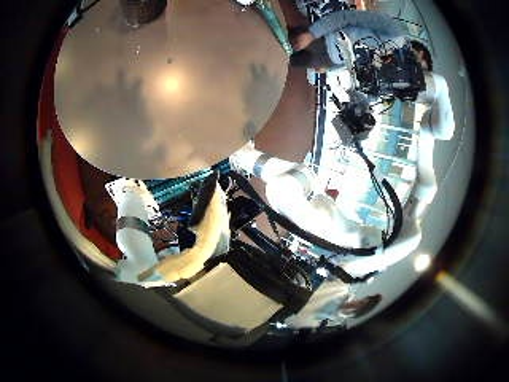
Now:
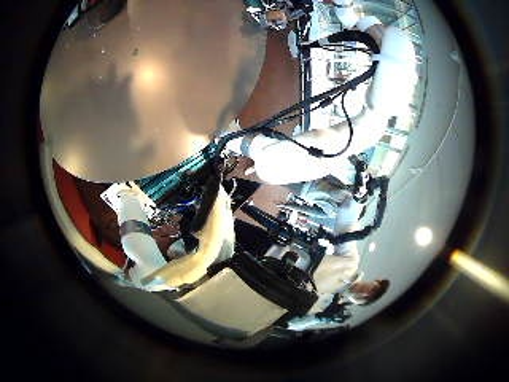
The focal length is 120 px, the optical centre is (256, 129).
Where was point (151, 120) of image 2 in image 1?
[172, 126]
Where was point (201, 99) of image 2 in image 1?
[222, 115]
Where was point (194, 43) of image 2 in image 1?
[222, 62]
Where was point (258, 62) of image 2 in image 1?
[278, 87]
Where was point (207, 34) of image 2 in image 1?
[235, 54]
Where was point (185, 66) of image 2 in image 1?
[211, 81]
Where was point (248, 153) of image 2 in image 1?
[260, 174]
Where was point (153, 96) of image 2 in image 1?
[177, 104]
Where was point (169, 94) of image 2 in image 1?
[193, 105]
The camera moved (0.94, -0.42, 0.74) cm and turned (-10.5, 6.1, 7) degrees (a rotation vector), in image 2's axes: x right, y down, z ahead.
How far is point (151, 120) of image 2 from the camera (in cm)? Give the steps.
Same point in image 1: (172, 126)
Lens distortion: too large to triangulate
Depth ≈ 21.6 cm
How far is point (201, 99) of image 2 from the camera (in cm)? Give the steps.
Same point in image 1: (222, 115)
Lens distortion: small
Corrected for the turn = (222, 115) rotated by (10.5, -6.1, -7) degrees = (203, 96)
Shift in y = 96 - 99 = -3 px, too small to triangulate
Depth ≈ 30.7 cm
